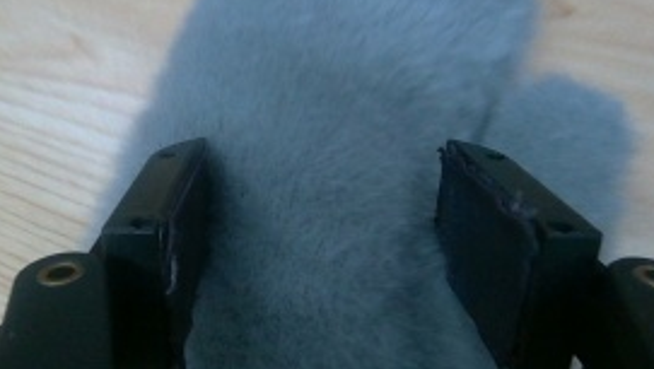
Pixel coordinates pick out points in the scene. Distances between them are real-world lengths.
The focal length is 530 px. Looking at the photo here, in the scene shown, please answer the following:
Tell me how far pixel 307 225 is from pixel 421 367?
1.18 inches

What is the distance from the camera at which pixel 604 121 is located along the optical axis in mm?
144

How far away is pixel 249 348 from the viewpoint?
3.46 inches

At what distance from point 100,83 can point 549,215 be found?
4.81 inches

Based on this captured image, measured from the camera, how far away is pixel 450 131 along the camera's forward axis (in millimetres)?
104

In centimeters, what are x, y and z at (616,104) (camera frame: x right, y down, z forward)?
(7.6, -2.1, 14.6)

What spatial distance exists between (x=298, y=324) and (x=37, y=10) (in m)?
0.130

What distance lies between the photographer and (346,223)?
97 millimetres

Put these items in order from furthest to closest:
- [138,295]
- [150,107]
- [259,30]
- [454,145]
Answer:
[150,107]
[259,30]
[454,145]
[138,295]

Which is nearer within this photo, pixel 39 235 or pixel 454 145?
pixel 454 145

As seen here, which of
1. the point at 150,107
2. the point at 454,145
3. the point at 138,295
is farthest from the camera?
the point at 150,107

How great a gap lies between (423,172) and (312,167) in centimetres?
2.1

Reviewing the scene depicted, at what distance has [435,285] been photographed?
0.094 metres

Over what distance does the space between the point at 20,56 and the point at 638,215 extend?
17.1 centimetres

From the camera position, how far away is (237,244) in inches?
3.72

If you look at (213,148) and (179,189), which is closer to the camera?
(179,189)

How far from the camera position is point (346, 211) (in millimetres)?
97

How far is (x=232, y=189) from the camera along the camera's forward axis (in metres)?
0.097

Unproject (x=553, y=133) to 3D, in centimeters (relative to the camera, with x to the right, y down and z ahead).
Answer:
(4.9, -1.1, 11.9)

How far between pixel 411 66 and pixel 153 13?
8.9 cm

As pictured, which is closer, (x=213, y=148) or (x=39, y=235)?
(x=213, y=148)

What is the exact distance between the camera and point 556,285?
0.069 m

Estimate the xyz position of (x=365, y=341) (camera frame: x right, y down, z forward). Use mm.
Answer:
(6, 26, 88)
